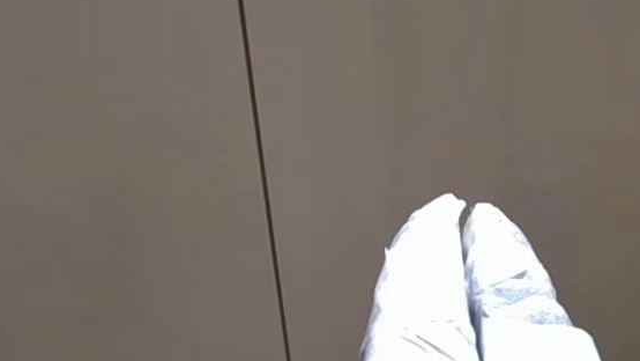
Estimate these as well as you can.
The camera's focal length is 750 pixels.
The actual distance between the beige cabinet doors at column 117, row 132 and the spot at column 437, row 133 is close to 14.8 in.
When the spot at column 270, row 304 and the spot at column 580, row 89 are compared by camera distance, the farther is the spot at column 270, row 304.
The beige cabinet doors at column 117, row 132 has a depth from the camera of 36.4 in.
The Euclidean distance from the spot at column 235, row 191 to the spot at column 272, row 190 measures 1.8 in.
